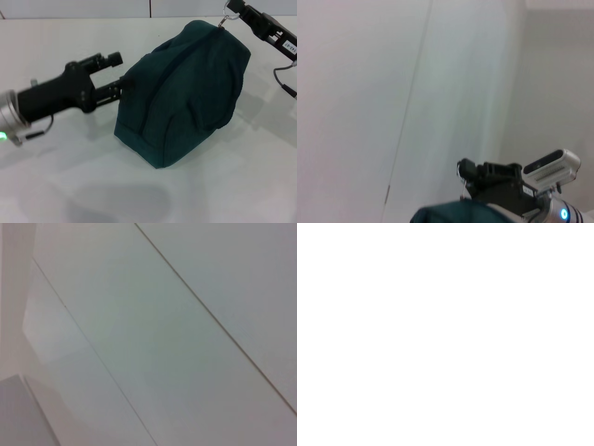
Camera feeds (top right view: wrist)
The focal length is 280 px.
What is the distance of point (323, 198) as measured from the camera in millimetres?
498

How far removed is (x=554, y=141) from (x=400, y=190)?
1.10 meters

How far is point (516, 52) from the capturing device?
159.6cm

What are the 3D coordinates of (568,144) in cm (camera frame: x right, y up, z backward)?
(67.9, -17.0, -153.8)

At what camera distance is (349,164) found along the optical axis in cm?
54.3

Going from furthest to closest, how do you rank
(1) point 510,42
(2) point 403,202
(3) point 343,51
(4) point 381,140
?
(1) point 510,42 > (2) point 403,202 > (4) point 381,140 > (3) point 343,51

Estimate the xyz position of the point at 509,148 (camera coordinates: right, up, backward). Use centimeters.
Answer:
(37.7, -20.4, -159.5)

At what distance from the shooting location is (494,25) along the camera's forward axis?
3.916 feet

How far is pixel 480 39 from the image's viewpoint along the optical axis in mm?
1074

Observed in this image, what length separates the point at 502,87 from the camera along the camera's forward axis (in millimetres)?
1461

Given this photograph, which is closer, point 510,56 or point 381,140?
point 381,140

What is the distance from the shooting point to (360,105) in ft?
1.80

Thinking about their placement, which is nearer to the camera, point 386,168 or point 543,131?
point 386,168

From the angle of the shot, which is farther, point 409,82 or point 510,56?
point 510,56

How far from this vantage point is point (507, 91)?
1559 millimetres

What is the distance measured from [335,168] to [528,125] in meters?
1.28

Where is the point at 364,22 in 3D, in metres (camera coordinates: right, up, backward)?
(-0.145, 0.167, -0.529)

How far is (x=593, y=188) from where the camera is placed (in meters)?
1.47

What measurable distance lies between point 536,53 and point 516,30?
0.20 meters

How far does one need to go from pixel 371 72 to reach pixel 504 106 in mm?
1095

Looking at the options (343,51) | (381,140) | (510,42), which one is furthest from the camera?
(510,42)

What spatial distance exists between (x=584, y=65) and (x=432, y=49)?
113.4cm

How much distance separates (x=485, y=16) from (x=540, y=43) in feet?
2.17
